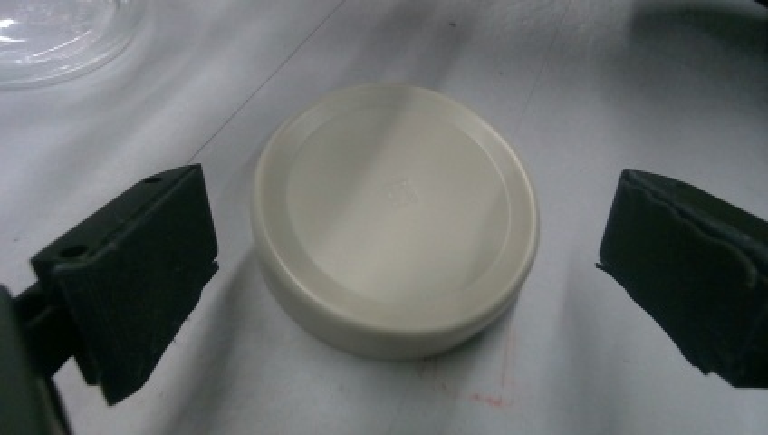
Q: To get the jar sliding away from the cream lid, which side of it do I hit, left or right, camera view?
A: Right
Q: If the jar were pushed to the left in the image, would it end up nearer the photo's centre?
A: No
